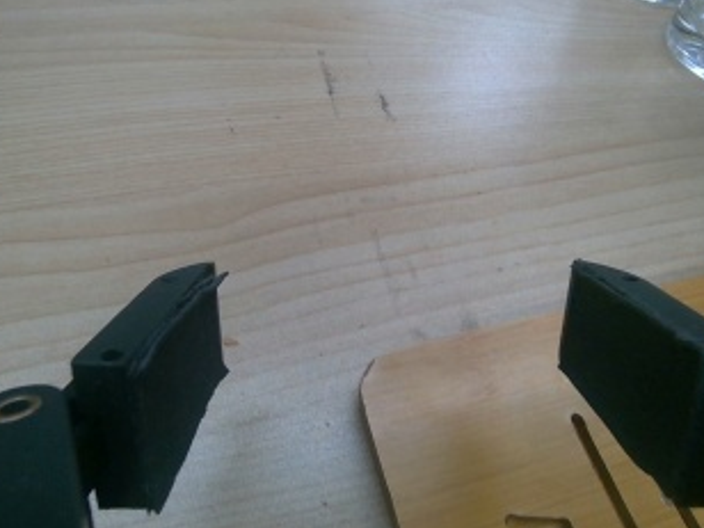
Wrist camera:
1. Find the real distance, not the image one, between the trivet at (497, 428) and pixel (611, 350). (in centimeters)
5.5 cm
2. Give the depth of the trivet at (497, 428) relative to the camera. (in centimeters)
13.2 cm
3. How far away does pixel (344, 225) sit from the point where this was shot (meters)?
0.171 m
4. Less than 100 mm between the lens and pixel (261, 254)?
no
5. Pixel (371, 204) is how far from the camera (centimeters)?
17.7 cm
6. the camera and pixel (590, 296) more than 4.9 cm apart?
yes
